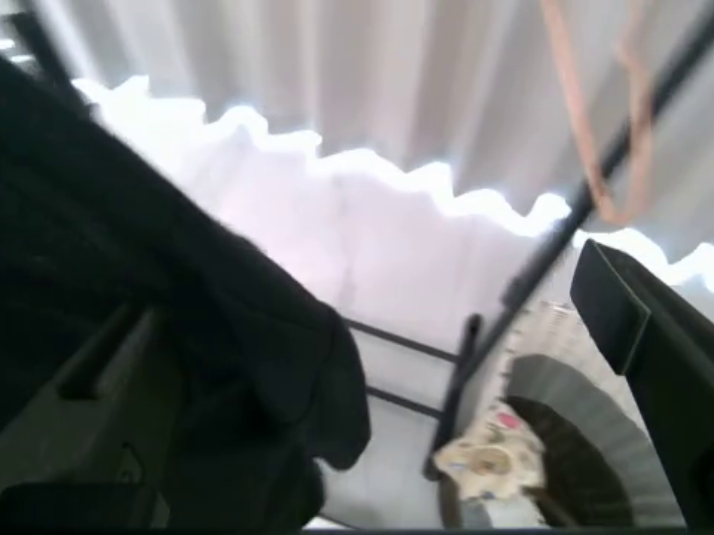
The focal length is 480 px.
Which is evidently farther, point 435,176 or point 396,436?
point 435,176

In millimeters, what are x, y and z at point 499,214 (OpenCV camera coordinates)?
(395, -149, 1339)

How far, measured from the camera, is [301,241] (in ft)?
4.25

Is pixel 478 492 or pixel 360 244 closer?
pixel 478 492

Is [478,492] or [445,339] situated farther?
[445,339]

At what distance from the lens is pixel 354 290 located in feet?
4.07

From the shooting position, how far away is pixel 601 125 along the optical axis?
103.2 centimetres

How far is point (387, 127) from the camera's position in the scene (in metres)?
1.24

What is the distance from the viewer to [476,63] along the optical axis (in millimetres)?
1011

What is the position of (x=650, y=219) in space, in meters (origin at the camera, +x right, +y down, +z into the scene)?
(0.743, -0.123, 1.201)

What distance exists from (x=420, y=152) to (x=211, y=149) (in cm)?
61.3

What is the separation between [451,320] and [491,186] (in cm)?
37.7

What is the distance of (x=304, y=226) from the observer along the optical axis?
4.323 feet

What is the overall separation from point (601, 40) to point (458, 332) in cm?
69.6

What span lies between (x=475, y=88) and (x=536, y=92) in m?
0.13

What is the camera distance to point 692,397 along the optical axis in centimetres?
9.4

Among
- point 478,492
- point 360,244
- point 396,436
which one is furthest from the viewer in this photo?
point 360,244

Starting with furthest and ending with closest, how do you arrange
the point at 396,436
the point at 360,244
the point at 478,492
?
the point at 360,244
the point at 396,436
the point at 478,492

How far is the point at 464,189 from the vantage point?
4.293 feet

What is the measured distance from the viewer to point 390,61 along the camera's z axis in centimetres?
108.1

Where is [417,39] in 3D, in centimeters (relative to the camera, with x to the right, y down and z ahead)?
(12.7, -48.5, 101.2)

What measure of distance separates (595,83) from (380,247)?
0.63m

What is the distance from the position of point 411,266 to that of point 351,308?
0.20 m
